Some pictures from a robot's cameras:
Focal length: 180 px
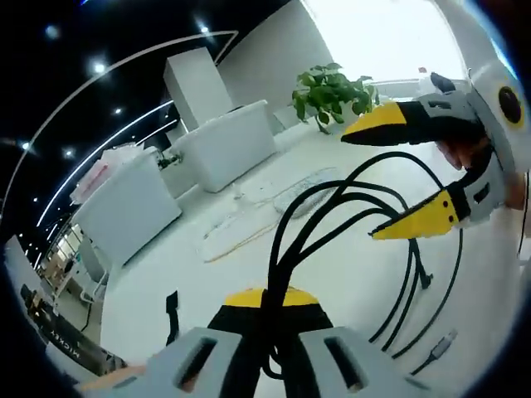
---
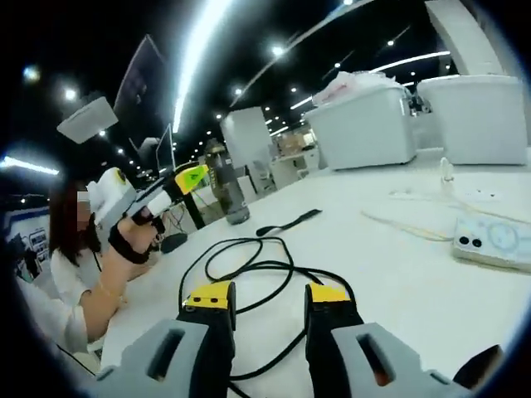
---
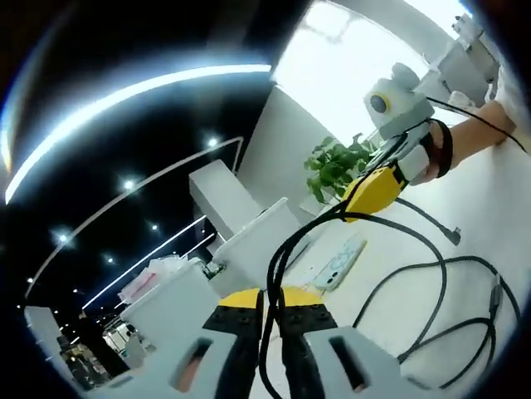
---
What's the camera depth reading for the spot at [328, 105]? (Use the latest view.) It's roughly 2167 millimetres from the lens.
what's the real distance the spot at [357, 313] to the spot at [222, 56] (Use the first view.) It comes to 4570 millimetres.
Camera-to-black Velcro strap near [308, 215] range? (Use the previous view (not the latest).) It's 360 millimetres away.
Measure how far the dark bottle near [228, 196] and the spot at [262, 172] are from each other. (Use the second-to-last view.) About 4365 millimetres, straight-line.
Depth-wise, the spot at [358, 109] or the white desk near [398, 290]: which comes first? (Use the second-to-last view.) The white desk near [398, 290], by the look of it.
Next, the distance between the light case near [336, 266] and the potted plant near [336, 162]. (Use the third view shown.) Roughly 565 millimetres in a straight line.
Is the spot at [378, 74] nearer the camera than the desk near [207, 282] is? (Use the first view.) no
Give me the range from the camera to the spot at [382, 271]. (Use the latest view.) 221 millimetres, roughly.
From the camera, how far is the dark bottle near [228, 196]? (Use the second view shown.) Close to 456 millimetres.
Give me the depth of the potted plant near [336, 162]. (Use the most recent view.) Roughly 775 millimetres from the viewpoint.
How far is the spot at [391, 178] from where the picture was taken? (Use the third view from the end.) 294 millimetres from the camera.
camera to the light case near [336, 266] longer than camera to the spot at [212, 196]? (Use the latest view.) no
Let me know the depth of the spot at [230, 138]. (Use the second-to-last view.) Roughly 4774 millimetres from the viewpoint.
